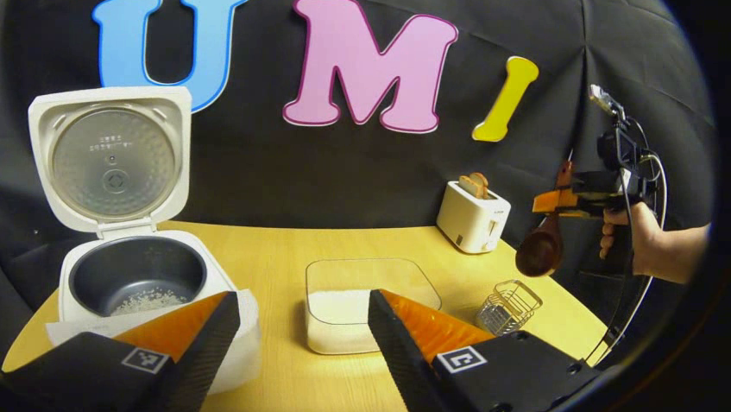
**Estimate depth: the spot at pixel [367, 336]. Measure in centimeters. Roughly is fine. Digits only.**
35

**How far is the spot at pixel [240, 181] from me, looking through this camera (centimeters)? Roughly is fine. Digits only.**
58

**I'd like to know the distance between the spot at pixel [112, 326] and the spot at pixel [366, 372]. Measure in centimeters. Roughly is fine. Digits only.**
36

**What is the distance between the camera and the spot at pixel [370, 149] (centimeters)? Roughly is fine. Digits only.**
62

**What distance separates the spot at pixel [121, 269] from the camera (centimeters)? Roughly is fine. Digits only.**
30

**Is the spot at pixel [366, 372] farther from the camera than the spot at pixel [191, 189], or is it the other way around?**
spot at pixel [191, 189]

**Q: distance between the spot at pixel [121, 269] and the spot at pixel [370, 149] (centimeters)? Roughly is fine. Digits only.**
57

